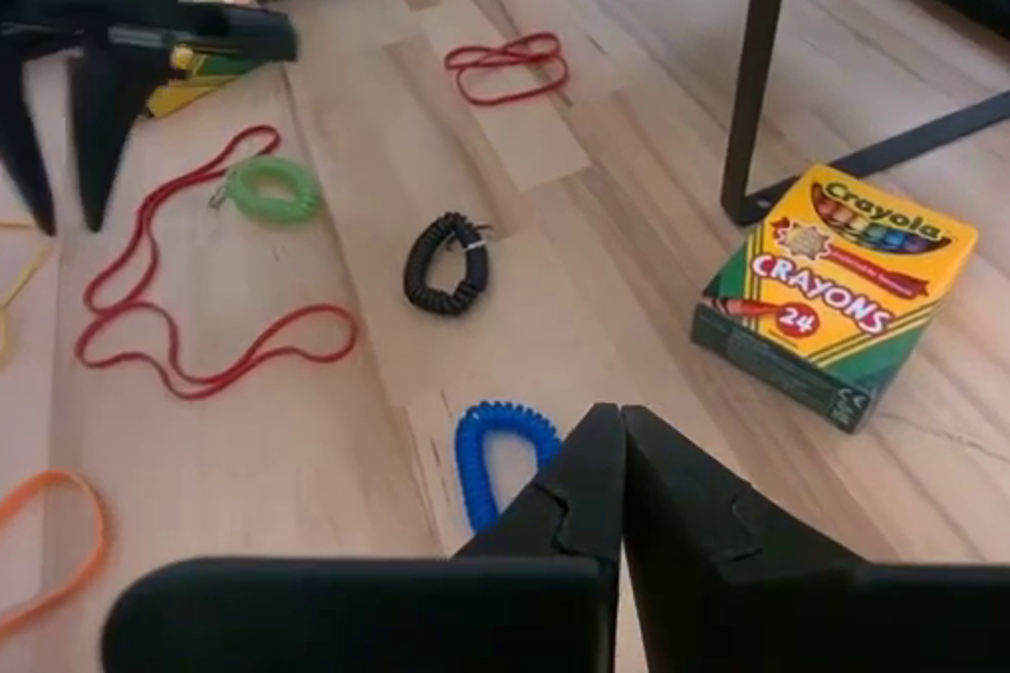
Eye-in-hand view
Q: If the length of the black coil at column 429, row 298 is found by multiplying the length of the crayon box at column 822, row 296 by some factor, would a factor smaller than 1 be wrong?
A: no
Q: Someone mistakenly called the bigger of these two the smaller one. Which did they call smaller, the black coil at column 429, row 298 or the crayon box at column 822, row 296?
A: the crayon box
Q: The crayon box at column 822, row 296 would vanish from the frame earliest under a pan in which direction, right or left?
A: left
